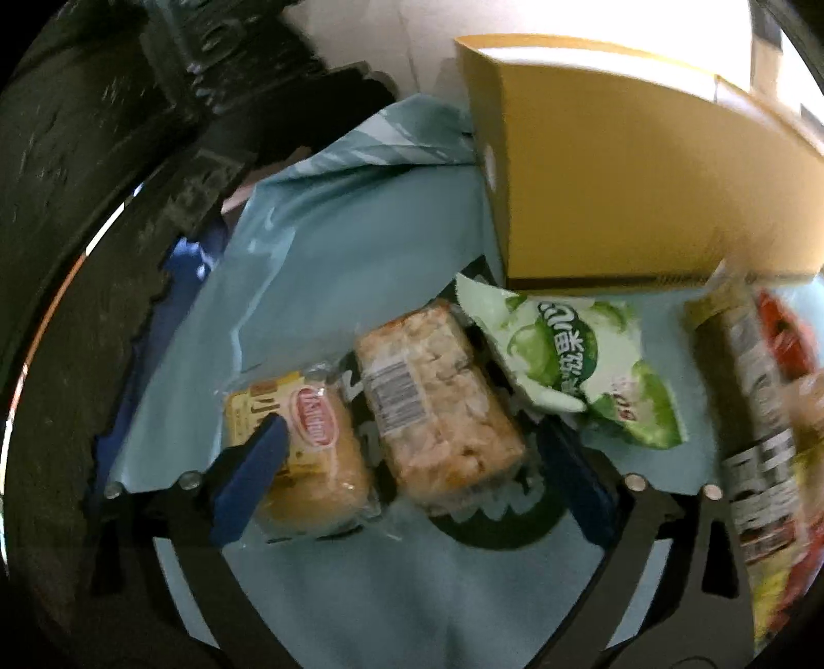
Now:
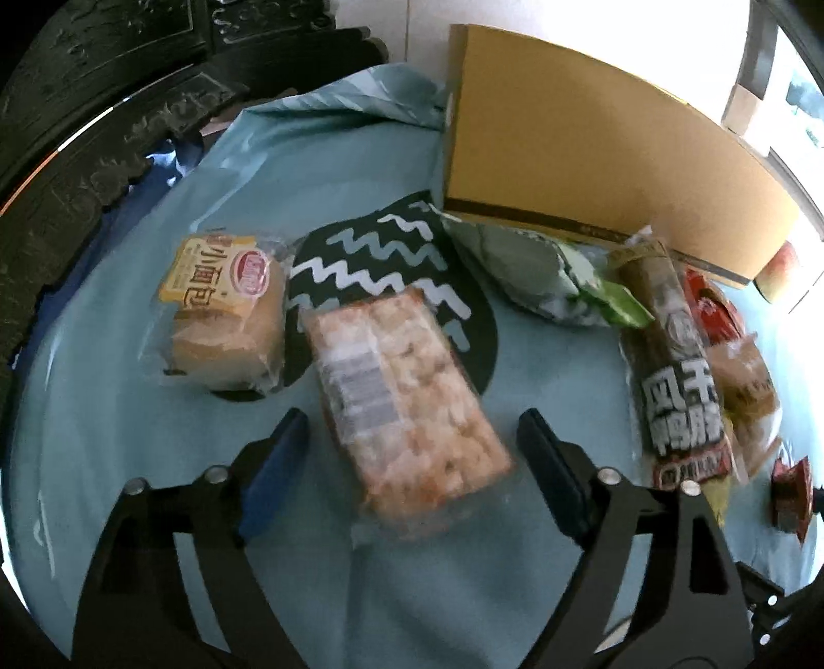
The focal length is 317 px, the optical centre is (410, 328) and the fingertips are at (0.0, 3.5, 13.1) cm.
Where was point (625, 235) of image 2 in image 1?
[703, 277]
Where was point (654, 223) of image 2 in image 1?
[729, 253]
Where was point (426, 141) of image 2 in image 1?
[465, 185]
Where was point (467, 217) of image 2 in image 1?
[531, 293]
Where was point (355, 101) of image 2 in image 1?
[375, 154]
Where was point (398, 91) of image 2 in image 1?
[419, 130]
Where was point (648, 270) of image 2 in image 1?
[729, 325]
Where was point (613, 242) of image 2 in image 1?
[688, 283]
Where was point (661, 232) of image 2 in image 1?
[735, 259]
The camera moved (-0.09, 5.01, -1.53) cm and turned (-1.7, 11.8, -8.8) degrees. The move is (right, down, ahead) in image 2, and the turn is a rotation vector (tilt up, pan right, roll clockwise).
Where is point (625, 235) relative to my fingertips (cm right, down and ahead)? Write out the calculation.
Match in image 1: (703, 277)
Lens distortion: too large to triangulate
Estimated depth ≈ 17.0 cm
Right of the camera ≈ 14.4 cm
Down from the camera ≈ -6.2 cm
From the fingertips = (right, down, depth) - fingertips = (14.4, -6.2, 17.0) - (0.0, 3.5, 13.1) = (14.4, -9.7, 3.9) cm
Would the fingertips close on that exact spot? no
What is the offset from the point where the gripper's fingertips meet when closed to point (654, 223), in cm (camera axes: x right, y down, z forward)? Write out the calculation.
Match in image 1: (729, 253)
Lens distortion: too large to triangulate
Estimated depth ≈ 15.4 cm
Right of the camera ≈ 16.1 cm
Down from the camera ≈ -6.9 cm
From the fingertips = (right, down, depth) - fingertips = (16.1, -6.9, 15.4) - (0.0, 3.5, 13.1) = (16.1, -10.4, 2.3) cm
Would the fingertips close on that exact spot? no
